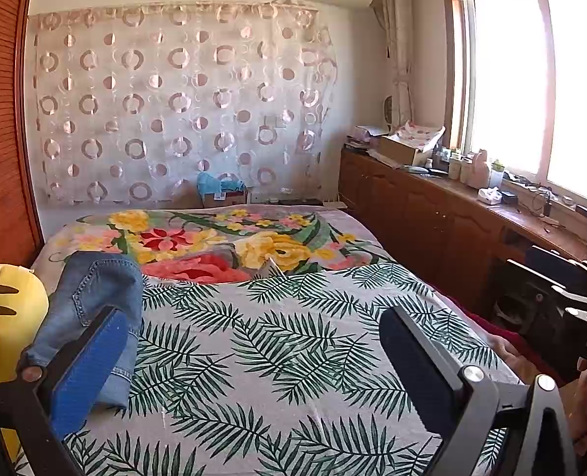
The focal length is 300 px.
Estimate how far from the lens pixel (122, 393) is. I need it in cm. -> 26.5 centimeters
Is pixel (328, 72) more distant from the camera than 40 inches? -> yes
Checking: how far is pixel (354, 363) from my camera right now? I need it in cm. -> 38.7 centimeters
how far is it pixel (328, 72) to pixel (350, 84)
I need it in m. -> 0.223 meters
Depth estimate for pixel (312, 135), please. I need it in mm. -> 2169 millimeters
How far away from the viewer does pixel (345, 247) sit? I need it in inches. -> 50.4 inches
